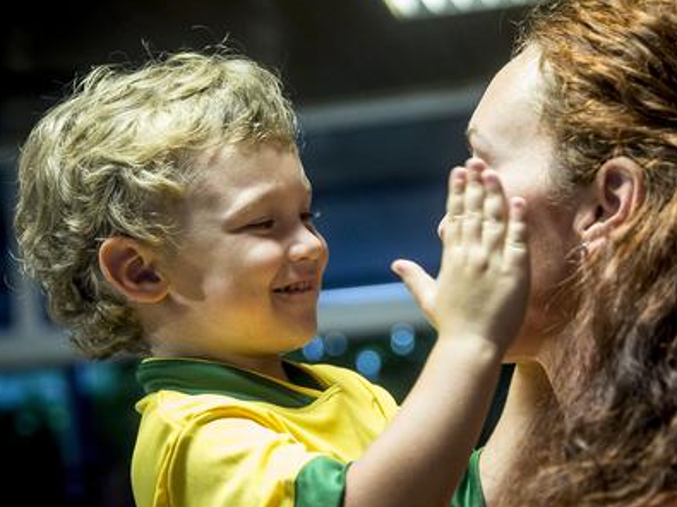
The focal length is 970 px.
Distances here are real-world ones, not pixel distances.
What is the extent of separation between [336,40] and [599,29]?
10.5ft

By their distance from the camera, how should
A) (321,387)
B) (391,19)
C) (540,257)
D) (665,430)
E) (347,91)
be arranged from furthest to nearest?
1. (347,91)
2. (391,19)
3. (321,387)
4. (540,257)
5. (665,430)

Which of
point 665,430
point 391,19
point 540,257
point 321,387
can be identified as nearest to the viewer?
point 665,430

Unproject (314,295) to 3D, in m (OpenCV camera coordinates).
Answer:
(-0.03, 0.06, 1.34)

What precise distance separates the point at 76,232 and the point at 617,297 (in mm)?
742

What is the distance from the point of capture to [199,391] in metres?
1.25

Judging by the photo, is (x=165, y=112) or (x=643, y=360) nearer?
(x=643, y=360)

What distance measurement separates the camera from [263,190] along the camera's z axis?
1284 mm

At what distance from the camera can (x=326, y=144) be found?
501 centimetres

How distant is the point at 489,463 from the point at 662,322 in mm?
500

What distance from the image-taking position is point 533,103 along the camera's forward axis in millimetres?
1180

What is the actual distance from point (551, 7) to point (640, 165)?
34cm

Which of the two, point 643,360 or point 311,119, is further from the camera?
point 311,119

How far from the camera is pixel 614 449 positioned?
0.97 metres

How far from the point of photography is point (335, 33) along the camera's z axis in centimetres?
418

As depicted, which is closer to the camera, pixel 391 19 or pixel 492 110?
pixel 492 110

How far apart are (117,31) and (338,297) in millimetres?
1632

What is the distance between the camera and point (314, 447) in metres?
1.21

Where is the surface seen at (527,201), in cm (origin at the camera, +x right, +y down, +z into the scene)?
(23, -6, 116)

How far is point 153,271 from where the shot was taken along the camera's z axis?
134cm

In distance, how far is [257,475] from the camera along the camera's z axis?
1.05 metres

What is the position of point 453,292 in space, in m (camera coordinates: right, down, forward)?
(0.12, 0.04, 1.01)

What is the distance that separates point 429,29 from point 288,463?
3326 millimetres
